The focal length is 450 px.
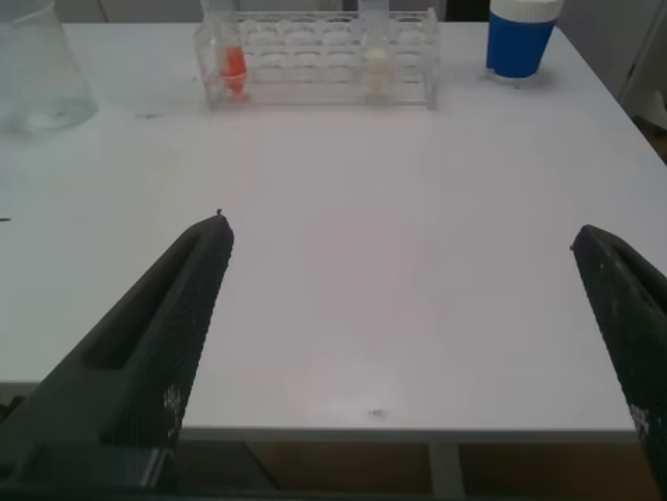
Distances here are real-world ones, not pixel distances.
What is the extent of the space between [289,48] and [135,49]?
0.817 feet

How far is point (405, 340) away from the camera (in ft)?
0.909

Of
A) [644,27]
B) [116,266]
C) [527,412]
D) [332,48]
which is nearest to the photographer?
[527,412]

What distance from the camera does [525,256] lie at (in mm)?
317

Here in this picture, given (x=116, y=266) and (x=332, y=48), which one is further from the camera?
(x=332, y=48)

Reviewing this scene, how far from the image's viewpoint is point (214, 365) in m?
0.274

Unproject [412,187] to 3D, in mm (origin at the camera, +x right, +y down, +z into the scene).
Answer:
(67, -53, 378)

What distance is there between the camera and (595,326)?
0.273m

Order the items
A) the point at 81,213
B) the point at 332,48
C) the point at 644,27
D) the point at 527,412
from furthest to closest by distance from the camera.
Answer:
the point at 644,27 > the point at 332,48 > the point at 81,213 > the point at 527,412

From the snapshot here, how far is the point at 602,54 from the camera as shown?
57.04 inches

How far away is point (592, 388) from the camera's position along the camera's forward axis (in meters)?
0.247

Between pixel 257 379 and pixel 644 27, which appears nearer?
pixel 257 379

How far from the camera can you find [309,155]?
0.416m

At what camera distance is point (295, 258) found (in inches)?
12.99

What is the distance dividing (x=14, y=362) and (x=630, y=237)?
42.6 cm

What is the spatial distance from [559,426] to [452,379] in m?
0.061

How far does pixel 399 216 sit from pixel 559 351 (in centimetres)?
15.1

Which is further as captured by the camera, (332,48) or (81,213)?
(332,48)

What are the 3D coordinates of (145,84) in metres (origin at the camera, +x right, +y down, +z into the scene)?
(-0.214, -0.190, 0.532)

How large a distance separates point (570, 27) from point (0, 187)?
1.622 m

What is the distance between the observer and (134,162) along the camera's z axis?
42.3 centimetres

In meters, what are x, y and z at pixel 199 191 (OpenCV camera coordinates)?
(-0.112, -0.050, 0.389)
